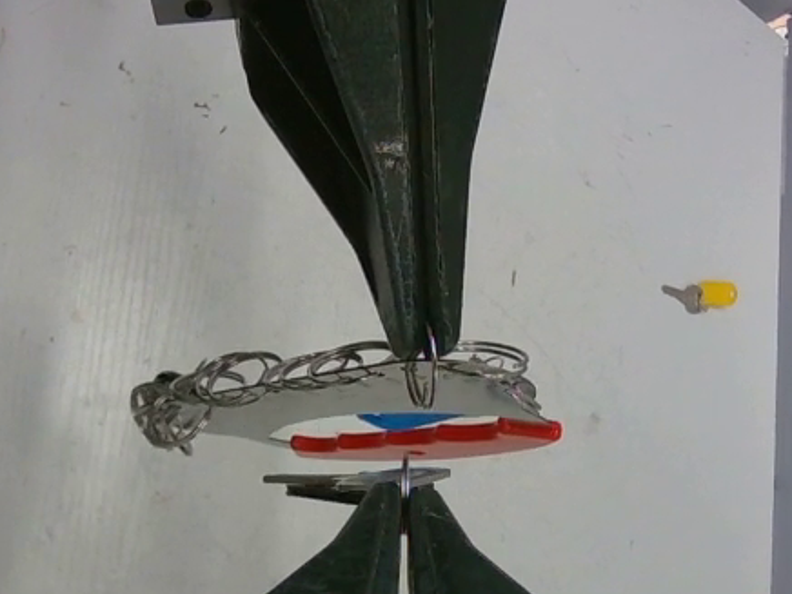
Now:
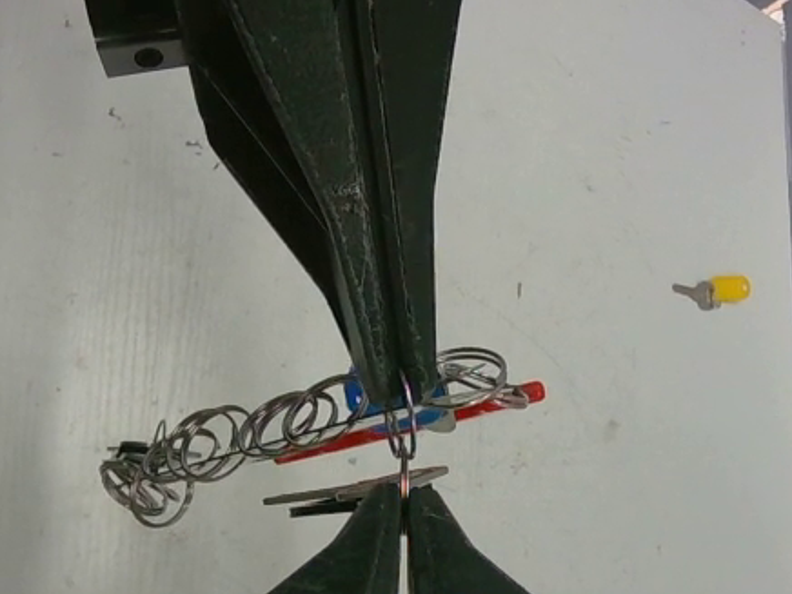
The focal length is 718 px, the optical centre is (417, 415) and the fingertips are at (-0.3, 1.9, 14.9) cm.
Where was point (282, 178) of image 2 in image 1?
[325, 134]
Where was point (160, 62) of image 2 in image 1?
[208, 14]
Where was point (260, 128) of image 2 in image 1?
[307, 83]
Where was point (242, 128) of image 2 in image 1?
[288, 82]
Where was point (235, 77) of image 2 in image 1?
[286, 32]
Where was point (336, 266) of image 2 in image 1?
[373, 220]
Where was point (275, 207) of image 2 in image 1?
[312, 163]
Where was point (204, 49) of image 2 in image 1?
[257, 3]
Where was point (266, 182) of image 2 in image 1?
[306, 137]
